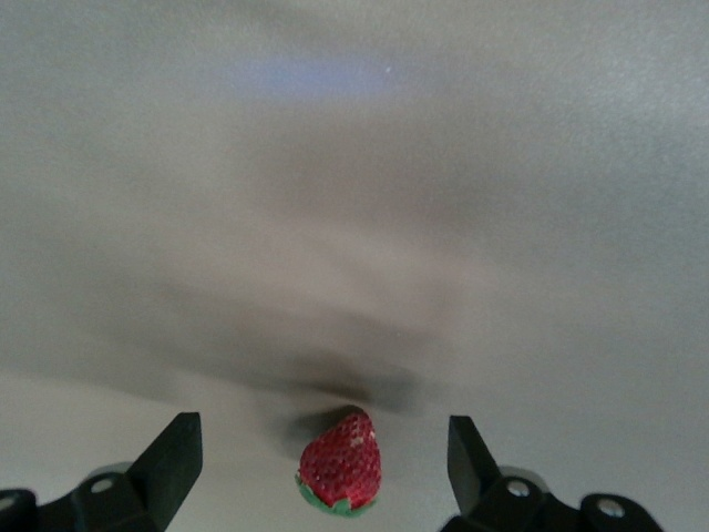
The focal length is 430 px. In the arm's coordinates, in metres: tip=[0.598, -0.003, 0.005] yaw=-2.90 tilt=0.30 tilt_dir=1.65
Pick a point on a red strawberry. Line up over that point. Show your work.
Red strawberry: at (338, 477)
Going straight down, the gripper lands at: (329, 423)
Offset right in the image: about 0.004 m
Offset up in the image: about -0.009 m
Image right, in the arm's axes = (cos(yaw), sin(yaw)) = (cos(-2.90), sin(-2.90)) = (-0.971, -0.239)
Image up, in the arm's axes = (-sin(yaw), cos(yaw)) = (0.239, -0.971)
Move = offset right * image right + offset up * image up = 0.004 * (-0.971, -0.239) + (-0.009) * (0.239, -0.971) = (-0.006, 0.008) m
Target = tip + move = (0.598, -0.003) + (-0.006, 0.008) = (0.592, 0.005) m
Distance to move = sqrt((-0.006)^2 + 0.008^2) = 0.010 m
Already lined up (within 0.02 m)? 0.010 < 0.02, so yes
